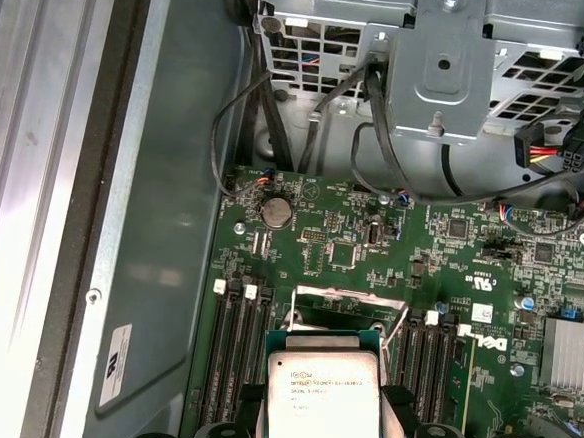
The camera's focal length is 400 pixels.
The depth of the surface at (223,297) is 26 centimetres.
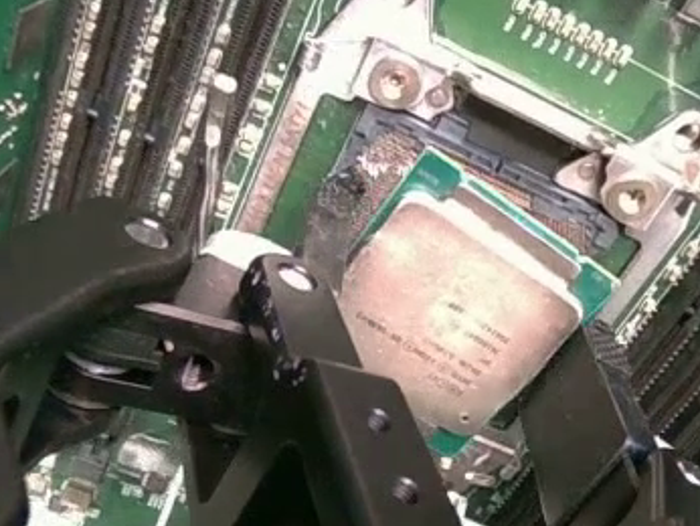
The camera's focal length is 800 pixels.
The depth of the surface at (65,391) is 10 centimetres.
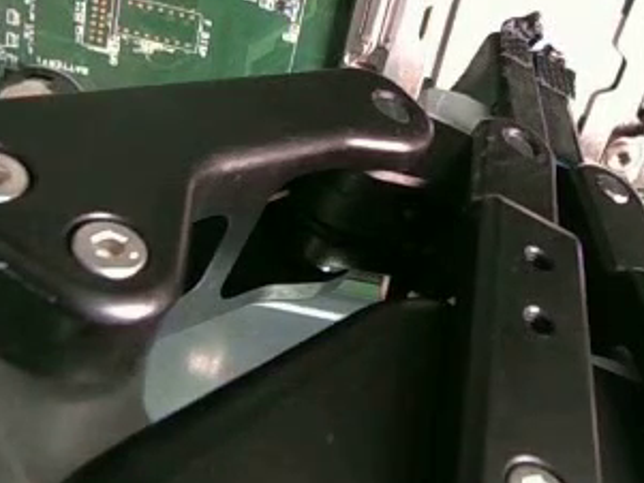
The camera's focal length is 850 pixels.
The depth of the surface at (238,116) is 10 centimetres.
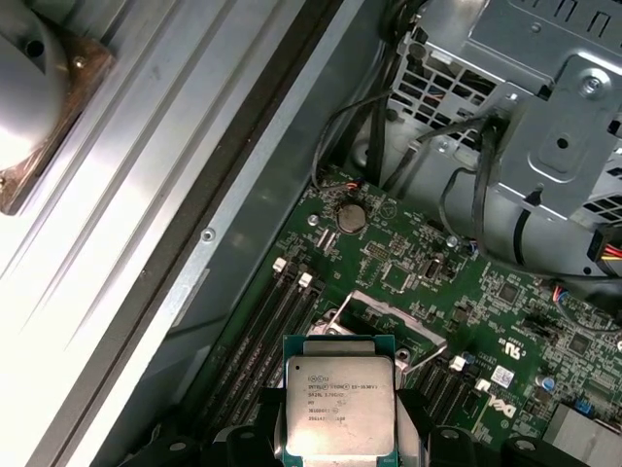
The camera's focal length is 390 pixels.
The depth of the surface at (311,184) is 28 centimetres.
